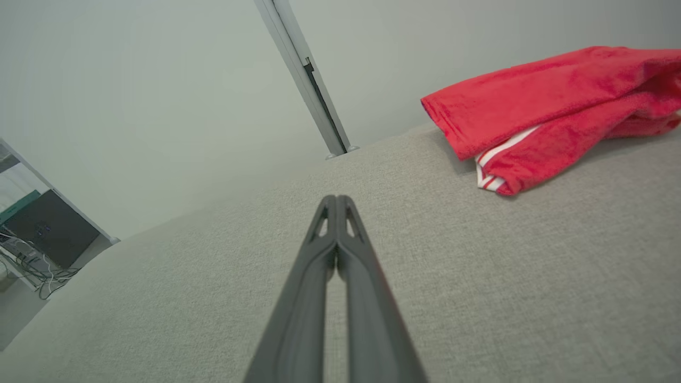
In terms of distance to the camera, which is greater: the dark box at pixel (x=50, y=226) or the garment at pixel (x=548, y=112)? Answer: dark box
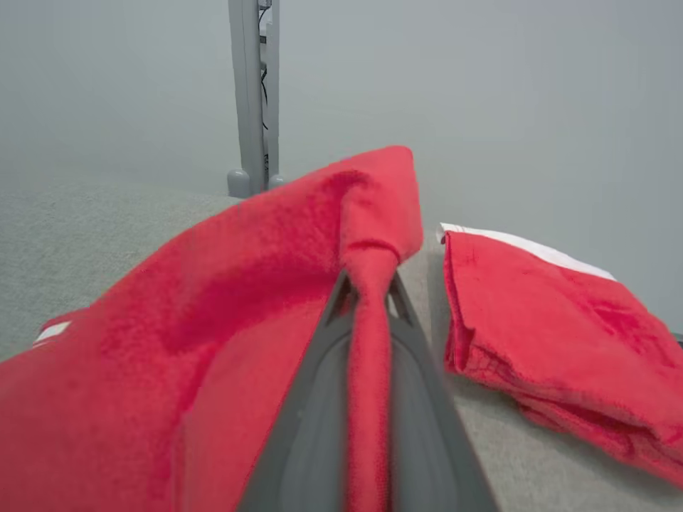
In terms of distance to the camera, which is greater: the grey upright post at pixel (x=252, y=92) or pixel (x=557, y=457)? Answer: grey upright post at pixel (x=252, y=92)
